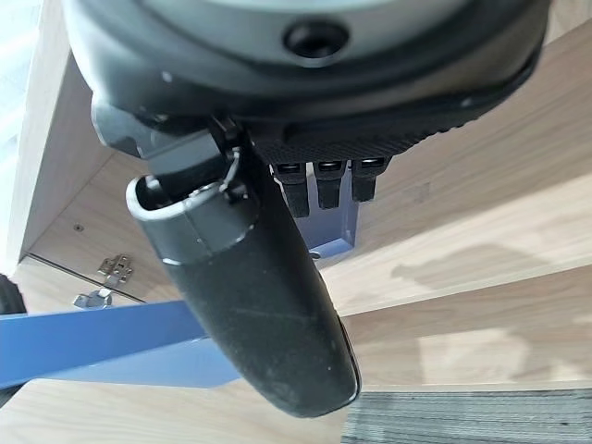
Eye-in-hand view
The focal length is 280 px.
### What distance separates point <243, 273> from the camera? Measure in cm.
It's roughly 6.4 cm from the lens.

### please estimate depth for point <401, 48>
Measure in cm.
Point <401, 48> sits about 4.5 cm away.

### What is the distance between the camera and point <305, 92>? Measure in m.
Approximately 0.051 m.

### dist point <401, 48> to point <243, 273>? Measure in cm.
It's about 5.2 cm.

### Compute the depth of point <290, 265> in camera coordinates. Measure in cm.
Around 6.9 cm.

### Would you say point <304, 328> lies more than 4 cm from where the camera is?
Yes.

